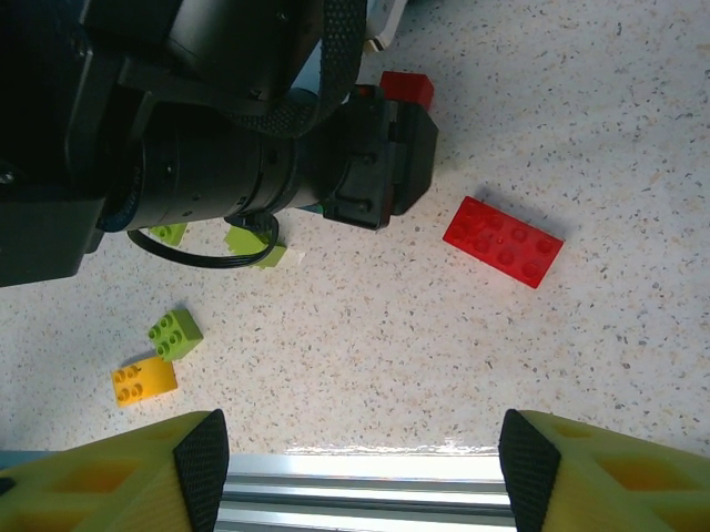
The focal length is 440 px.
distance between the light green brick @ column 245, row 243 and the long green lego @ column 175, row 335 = 101mm
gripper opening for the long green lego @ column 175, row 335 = 35mm
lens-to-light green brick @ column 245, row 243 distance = 315mm
